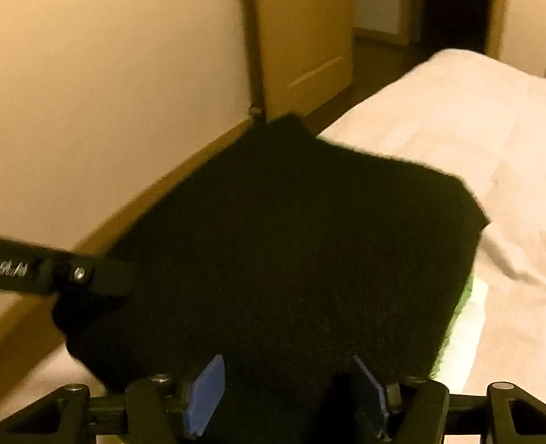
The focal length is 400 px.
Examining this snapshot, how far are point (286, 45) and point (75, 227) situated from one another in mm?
1113

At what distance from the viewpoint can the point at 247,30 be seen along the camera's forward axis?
1548 mm

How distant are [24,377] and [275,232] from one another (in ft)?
3.730

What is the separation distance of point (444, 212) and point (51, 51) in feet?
3.657

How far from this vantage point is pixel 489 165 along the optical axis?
536 millimetres

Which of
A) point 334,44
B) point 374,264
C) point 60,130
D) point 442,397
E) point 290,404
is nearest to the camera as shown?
point 442,397

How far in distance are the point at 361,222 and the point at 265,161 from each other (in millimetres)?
82

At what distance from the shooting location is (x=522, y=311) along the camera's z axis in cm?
36.0

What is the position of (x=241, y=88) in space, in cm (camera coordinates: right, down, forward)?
(-14.1, -58.6, 168.2)

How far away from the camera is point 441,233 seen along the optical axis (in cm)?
23.7

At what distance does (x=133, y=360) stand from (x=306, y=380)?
0.082m

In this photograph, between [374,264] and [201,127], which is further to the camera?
[201,127]

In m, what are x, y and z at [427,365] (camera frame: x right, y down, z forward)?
(0.076, 0.069, 0.176)

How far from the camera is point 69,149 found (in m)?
1.111

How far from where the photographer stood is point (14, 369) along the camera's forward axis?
3.210 feet

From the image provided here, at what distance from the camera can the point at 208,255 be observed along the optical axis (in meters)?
0.218

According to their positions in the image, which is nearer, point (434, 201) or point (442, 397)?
point (442, 397)

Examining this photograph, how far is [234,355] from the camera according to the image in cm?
16.9

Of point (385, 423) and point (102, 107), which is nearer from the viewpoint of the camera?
point (385, 423)

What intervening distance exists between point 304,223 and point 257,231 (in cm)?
2.8

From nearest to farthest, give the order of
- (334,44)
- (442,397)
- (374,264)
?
(442,397), (374,264), (334,44)

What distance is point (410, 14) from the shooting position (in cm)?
272.8

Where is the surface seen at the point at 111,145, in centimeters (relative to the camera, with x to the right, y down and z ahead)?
(-53.6, -26.6, 124.5)
